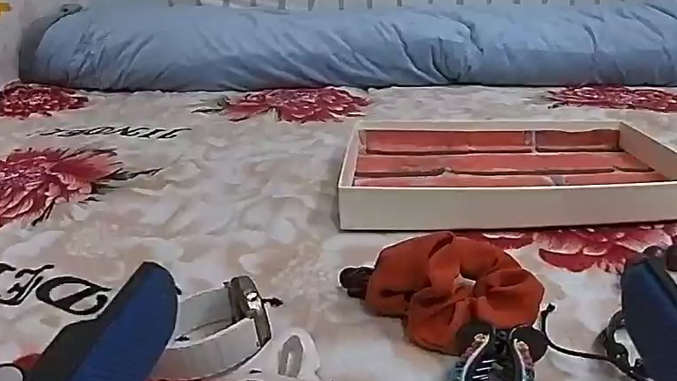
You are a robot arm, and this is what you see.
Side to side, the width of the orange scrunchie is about 3.6 in.
